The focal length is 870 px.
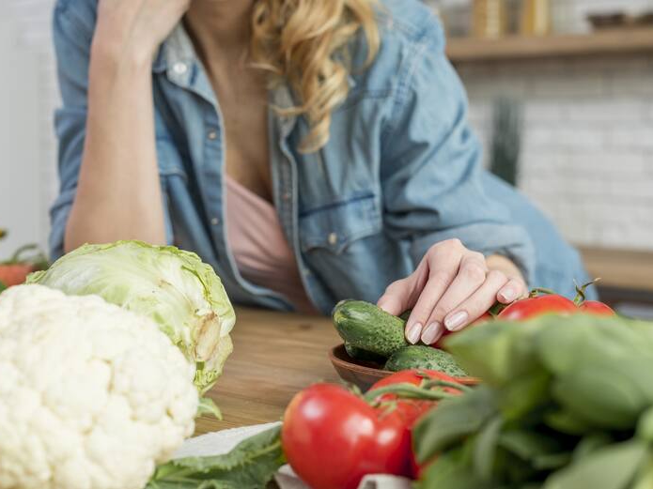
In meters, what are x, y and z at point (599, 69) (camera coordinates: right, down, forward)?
(0.99, -0.63, 3.11)

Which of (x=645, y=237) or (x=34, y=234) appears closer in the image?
(x=645, y=237)

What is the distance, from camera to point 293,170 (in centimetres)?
160

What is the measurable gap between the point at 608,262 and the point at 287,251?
57.1 inches

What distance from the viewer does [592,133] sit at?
3149mm

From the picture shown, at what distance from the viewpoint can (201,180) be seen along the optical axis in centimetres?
163

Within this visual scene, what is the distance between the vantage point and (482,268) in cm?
99

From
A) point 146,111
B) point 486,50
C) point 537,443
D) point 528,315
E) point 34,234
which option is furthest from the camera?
point 34,234

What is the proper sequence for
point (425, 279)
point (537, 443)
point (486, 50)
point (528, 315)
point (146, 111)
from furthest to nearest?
point (486, 50)
point (146, 111)
point (425, 279)
point (528, 315)
point (537, 443)

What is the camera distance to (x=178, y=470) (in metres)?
0.64

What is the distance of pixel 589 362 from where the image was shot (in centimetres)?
41

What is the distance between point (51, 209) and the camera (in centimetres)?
166

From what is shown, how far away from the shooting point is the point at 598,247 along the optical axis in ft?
10.3

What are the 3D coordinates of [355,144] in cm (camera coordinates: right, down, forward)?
(5, -18, 159)

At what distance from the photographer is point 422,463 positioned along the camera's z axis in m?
0.52

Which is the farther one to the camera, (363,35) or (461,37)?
(461,37)

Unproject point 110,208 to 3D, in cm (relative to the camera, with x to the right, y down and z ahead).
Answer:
(-37, -6, 149)

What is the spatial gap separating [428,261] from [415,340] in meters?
0.16

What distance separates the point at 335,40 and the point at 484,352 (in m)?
1.18

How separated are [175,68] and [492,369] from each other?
126cm

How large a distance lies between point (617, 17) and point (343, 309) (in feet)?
7.55

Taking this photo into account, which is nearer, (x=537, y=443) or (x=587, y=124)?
(x=537, y=443)

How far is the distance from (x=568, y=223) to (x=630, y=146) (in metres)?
0.36
